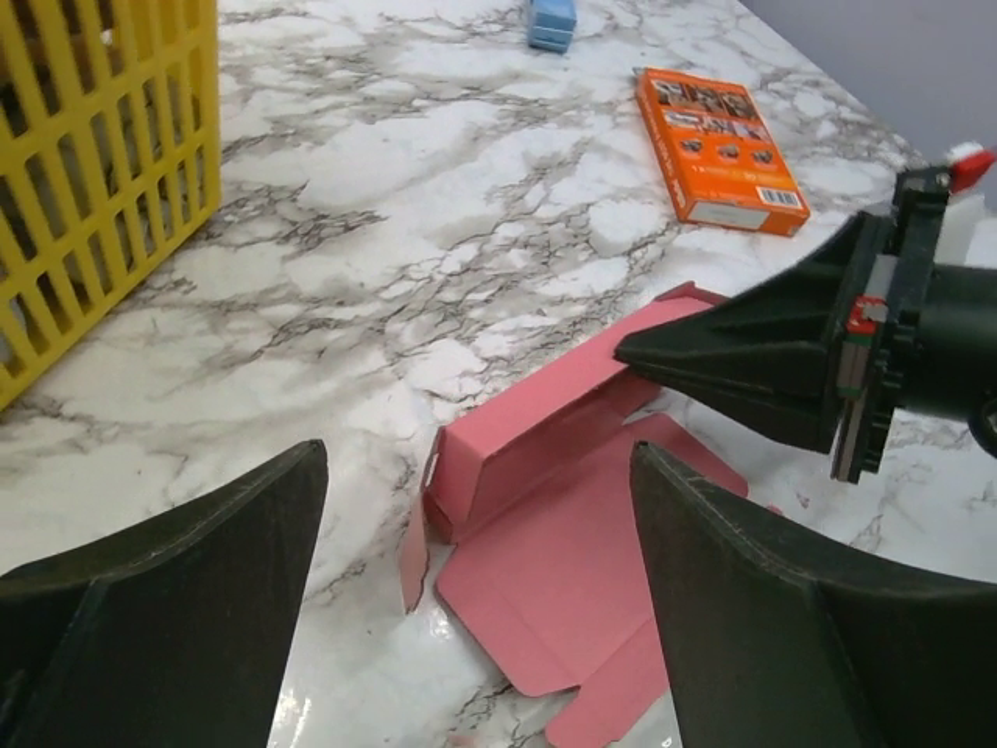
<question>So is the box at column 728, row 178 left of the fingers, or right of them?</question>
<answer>Right</answer>
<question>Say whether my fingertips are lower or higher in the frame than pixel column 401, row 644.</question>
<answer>Higher</answer>
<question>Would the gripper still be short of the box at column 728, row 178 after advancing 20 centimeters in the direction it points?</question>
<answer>Yep</answer>
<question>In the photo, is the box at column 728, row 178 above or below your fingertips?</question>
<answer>Above</answer>
